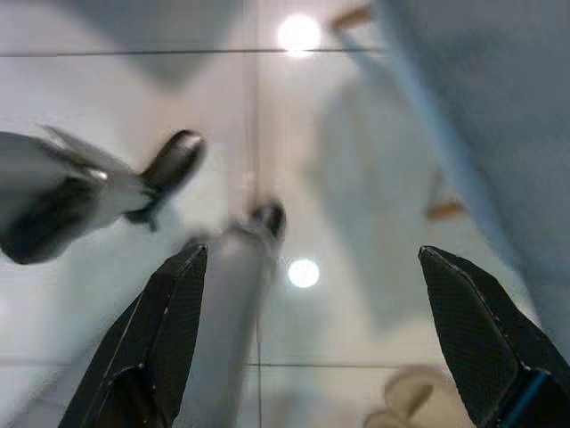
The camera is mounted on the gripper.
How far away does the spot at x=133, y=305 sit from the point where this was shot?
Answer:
0.081 m
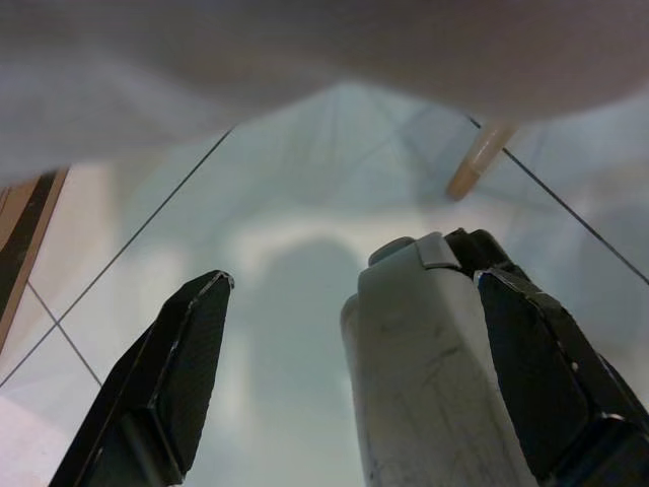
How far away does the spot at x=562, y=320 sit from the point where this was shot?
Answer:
0.082 m
